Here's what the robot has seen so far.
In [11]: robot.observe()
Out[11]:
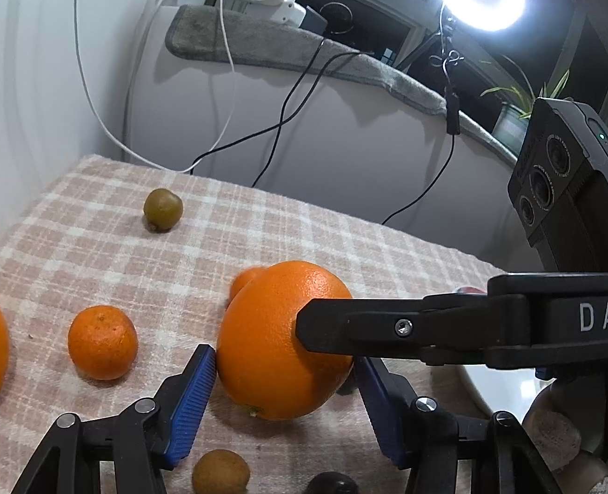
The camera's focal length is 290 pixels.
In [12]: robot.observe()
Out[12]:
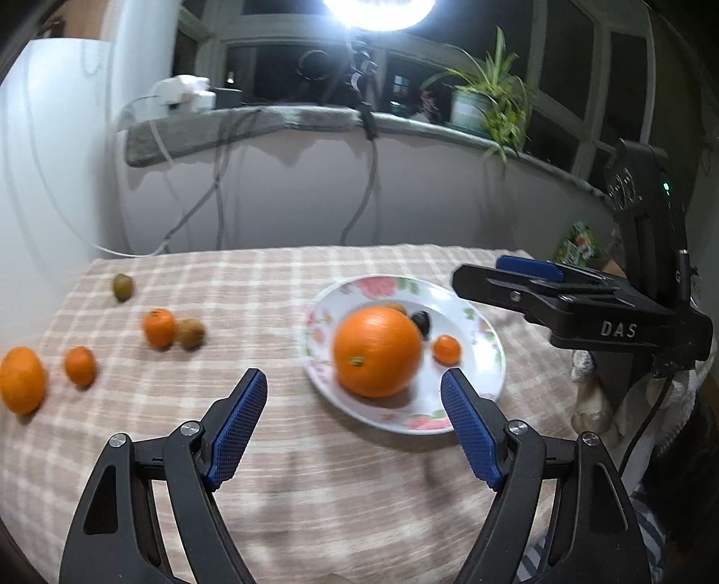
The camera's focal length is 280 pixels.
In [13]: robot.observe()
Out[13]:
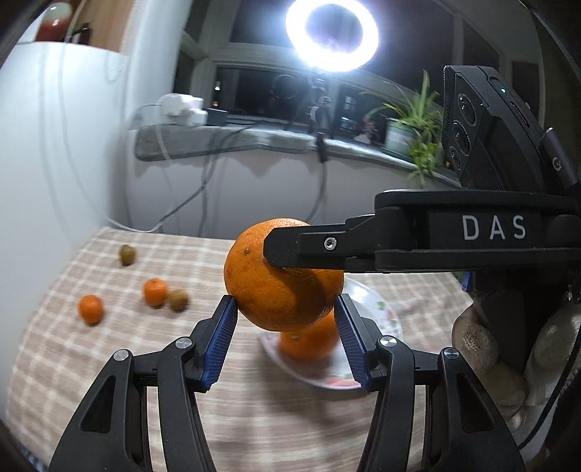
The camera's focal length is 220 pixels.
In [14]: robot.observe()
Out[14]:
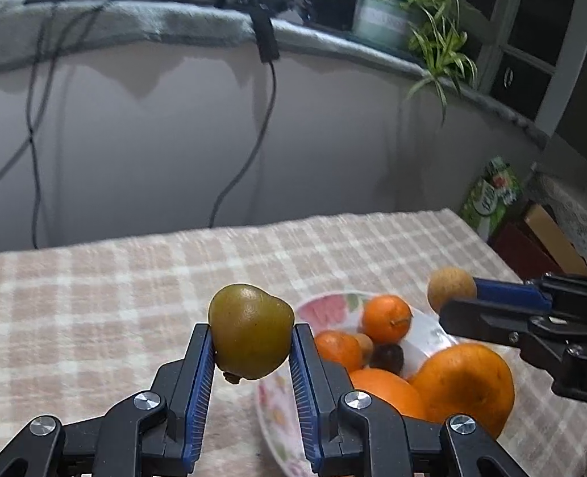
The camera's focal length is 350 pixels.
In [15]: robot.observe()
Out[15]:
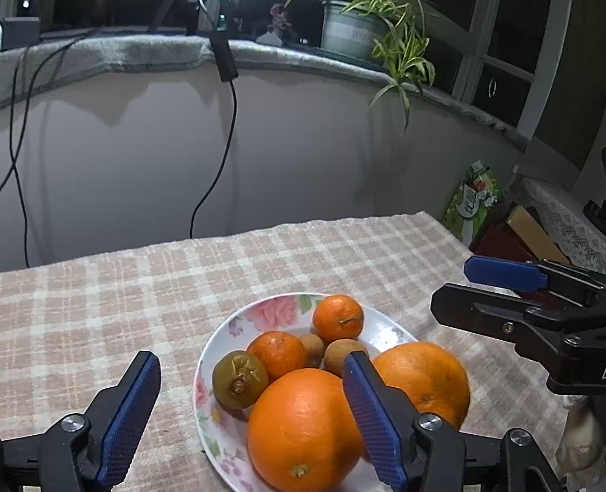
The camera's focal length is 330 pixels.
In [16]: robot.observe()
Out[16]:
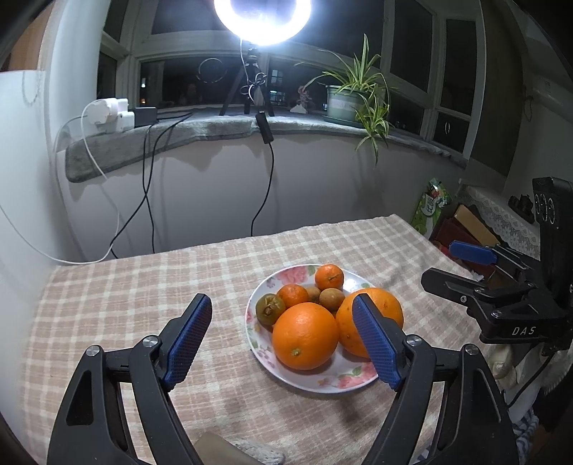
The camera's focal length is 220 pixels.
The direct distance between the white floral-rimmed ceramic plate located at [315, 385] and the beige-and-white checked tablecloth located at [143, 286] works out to twenty-six centimetres.
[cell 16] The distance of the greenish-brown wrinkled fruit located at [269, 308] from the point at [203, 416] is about thirteen centimetres.
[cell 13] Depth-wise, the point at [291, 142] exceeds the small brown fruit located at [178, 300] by twenty-one centimetres.
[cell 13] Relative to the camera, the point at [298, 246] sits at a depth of nine centimetres.
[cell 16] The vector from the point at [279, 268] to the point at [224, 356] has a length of sixteen centimetres.
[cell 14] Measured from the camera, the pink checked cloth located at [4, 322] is eighteen centimetres away.
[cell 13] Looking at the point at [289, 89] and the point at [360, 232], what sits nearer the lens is the point at [360, 232].
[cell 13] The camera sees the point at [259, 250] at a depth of twelve centimetres.
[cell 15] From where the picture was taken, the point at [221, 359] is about eighteen centimetres away.
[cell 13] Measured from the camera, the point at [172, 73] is fifty-four centimetres away.
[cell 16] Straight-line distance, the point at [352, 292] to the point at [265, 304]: thirteen centimetres.
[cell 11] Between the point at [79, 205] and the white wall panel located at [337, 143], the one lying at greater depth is the white wall panel located at [337, 143].
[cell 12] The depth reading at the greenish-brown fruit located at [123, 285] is twenty-four centimetres.
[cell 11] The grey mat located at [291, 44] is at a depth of thirty-two centimetres.
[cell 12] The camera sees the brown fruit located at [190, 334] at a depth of twenty-two centimetres.
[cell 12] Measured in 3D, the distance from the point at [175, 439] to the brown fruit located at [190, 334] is eighteen centimetres.
